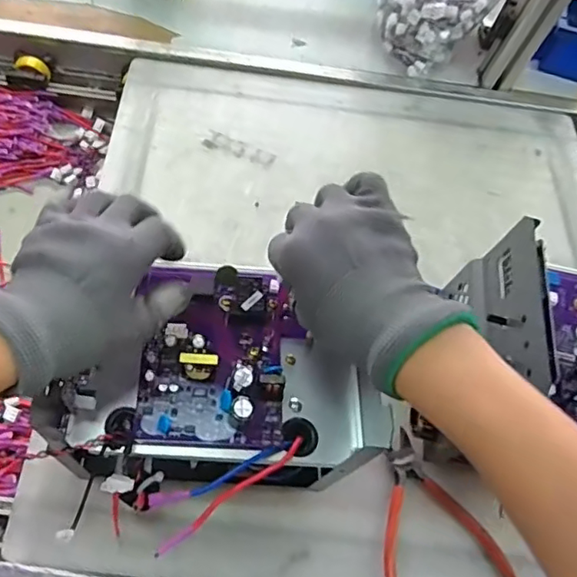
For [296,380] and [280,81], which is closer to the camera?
[296,380]

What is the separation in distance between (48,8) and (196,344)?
2.000 feet

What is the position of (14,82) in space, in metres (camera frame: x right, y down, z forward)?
(-0.369, -0.278, 0.705)

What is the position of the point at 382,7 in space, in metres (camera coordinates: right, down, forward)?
(0.124, -0.382, 0.762)

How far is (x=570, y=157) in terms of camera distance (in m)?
0.756

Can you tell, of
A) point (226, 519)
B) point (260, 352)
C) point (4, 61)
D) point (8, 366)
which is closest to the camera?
point (8, 366)

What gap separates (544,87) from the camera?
807mm

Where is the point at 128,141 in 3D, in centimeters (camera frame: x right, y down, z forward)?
(-19.4, -17.8, 65.3)

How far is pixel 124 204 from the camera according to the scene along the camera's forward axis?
35.7 centimetres

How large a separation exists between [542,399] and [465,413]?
0.119ft

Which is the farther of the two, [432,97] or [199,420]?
[432,97]

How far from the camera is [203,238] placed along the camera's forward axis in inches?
23.80

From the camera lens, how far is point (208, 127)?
681mm

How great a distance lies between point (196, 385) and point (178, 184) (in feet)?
1.044

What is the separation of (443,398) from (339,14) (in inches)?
26.68

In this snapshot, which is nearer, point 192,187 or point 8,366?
point 8,366

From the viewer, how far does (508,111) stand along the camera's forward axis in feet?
2.543

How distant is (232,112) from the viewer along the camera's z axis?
698 mm

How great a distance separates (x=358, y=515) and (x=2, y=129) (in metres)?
0.608

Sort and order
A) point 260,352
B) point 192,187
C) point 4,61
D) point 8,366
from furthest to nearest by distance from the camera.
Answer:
1. point 4,61
2. point 192,187
3. point 260,352
4. point 8,366

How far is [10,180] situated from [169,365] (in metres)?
0.439

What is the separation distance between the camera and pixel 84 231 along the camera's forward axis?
1.050 feet

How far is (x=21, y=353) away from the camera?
0.281 m
